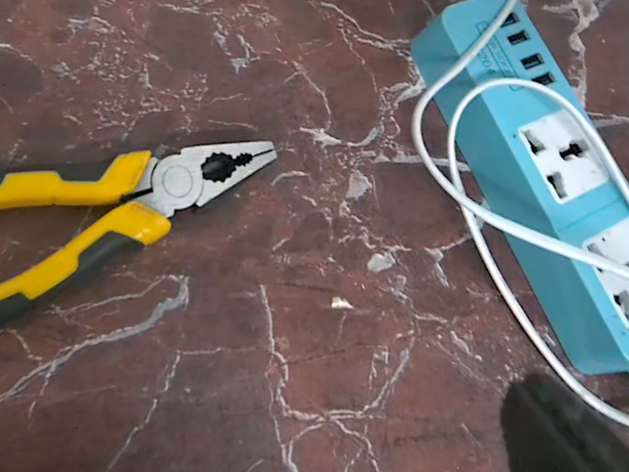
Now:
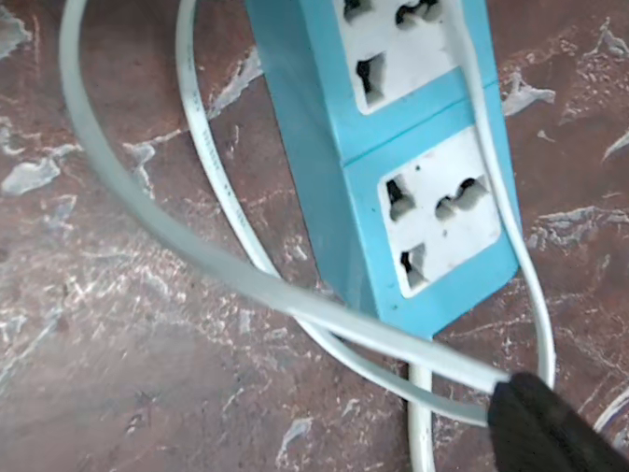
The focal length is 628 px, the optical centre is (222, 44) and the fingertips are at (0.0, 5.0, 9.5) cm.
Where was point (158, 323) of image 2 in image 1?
[468, 375]
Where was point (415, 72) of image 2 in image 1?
[583, 182]
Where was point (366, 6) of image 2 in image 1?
[542, 149]
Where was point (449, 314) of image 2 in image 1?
out of view
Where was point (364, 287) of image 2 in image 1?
[598, 323]
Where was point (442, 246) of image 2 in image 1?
out of view
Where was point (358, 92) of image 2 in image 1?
[552, 192]
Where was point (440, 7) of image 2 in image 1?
[584, 151]
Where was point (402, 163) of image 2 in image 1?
[594, 234]
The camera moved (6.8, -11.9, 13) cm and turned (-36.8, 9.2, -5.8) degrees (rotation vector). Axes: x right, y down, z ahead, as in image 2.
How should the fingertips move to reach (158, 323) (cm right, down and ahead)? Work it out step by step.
In image 1: (468, 375)
Lens distortion: small
With the camera's turn undone = (468, 375) rotated by (36.8, -9.2, 5.8) degrees = (325, -45)
Parallax in y = -45 − 323 = -368 px
Pixels from centre = -45 − 44 = -89 px
Depth = (focal length × move down − pixels from centre × move ahead) ÷ parallax = (628 × (-11.9) − (-89) × 13) ÷ (-368) = (-7473.2 − (-1157)) ÷ (-368) = -6316.2 ÷ (-368) = 17.2 cm
Right of the camera ≈ -1.7 cm
Down from the camera ≈ 7.1 cm
Offset = (right, down, depth) − fingertips = (-1.7, 7.1, 17.2) − (0.0, 5.0, 9.5) = (-1.7, 2.1, 7.7) cm
If I closed now, would that point be between the fingertips? no
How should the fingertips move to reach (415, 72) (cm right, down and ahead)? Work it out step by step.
In image 1: (583, 182)
Lens distortion: small
With the camera's turn undone = (583, 182) rotated by (36.8, -9.2, 5.8) degrees = (478, -204)
Parallax in y = -204 − 72 = -276 px
Pixels from centre = -204 − 44 = -248 px
Depth = (focal length × move down − pixels from centre × move ahead) ÷ parallax = (628 × (-11.9) − (-248) × 13) ÷ (-276) = (-7473.2 − (-3224)) ÷ (-276) = -4249.2 ÷ (-276) = 15.4 cm
Right of the camera = (x − centre x) × depth ÷ focal length = (415 − 222) × 15.4 ÷ 628 = 4.7 cm
Down from the camera = (y − centre y) × depth ÷ focal length = (72 − 44) × 15.4 ÷ 628 = 0.7 cm
Offset = (right, down, depth) − fingertips = (4.7, 0.7, 15.4) − (0.0, 5.0, 9.5) = (4.7, -4.3, 5.9) cm
If I closed now, would that point be between the fingertips? no
